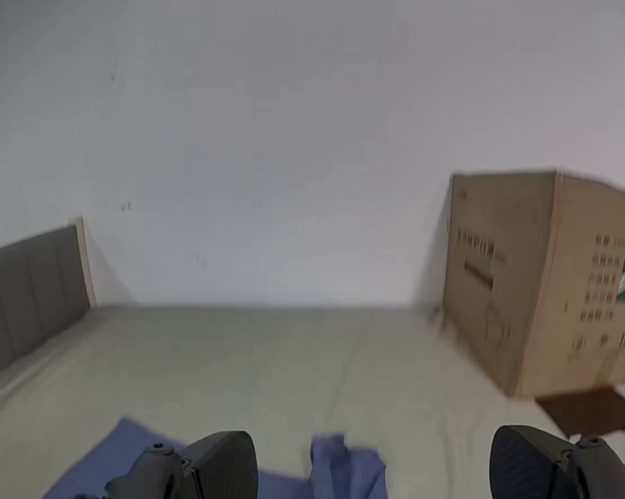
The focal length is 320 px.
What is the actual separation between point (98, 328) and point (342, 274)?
3.081 ft

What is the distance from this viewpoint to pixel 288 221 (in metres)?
1.132

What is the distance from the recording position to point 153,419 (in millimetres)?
553

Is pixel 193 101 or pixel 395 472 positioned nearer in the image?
pixel 395 472

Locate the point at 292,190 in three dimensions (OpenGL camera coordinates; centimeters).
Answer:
(-7.4, 20.5, -111.0)

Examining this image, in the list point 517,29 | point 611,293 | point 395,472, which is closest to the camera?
point 395,472

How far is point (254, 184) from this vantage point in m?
1.118

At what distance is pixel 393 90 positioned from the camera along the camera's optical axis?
3.294ft

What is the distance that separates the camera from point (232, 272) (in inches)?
46.71

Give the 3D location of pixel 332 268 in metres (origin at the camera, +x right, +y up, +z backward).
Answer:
(0.072, -0.068, -1.152)

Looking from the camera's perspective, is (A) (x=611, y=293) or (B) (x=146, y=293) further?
(B) (x=146, y=293)

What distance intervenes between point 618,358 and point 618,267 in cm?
25.6

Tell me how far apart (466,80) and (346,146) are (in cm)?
50.4

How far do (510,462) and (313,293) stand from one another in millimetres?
1106

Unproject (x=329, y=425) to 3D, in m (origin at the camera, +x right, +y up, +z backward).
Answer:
(0.021, -0.331, -0.539)

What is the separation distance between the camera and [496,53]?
916mm

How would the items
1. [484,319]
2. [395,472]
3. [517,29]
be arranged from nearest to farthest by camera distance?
[395,472] → [484,319] → [517,29]

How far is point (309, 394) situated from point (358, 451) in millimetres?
207

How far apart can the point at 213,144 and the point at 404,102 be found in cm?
68.5

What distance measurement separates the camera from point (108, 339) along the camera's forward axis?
915mm

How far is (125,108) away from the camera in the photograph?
1098mm

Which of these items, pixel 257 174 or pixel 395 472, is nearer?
pixel 395 472

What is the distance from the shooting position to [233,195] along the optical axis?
1.132 m
